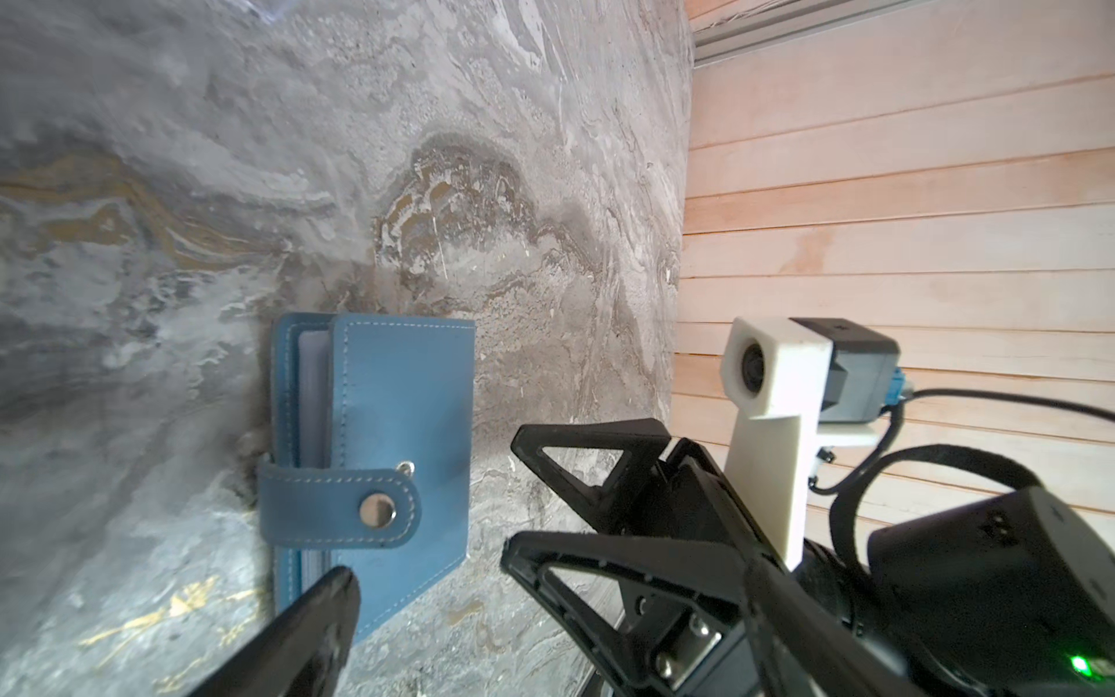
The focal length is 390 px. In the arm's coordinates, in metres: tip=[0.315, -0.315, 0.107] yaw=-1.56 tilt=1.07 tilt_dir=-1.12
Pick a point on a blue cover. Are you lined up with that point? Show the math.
Blue cover: at (400, 369)
Where the gripper would land if it went straight down: (417, 536)
Error right in the picture ≈ 0.014 m (measured parallel to the ground, though from here the point appears left of the landing spot)
Error up in the picture ≈ 0.044 m
Picture right, in the arm's axes = (cos(yaw), sin(yaw)) = (cos(-1.56), sin(-1.56)) = (0.011, -1.000)
Picture up, in the arm's axes = (-sin(yaw), cos(yaw)) = (1.000, 0.011)
Move = error right × picture right + error up × picture up = 0.014 × (0.011, -1.000) + 0.044 × (1.000, 0.011) = (0.044, -0.014) m
Goal = tip + move = (0.315, -0.315) + (0.044, -0.014) = (0.359, -0.329) m
Distance to move = √(0.044² + (-0.014)²) = 0.046 m
Lined up (within 0.02 m)? 0.046 ≥ 0.02, so no
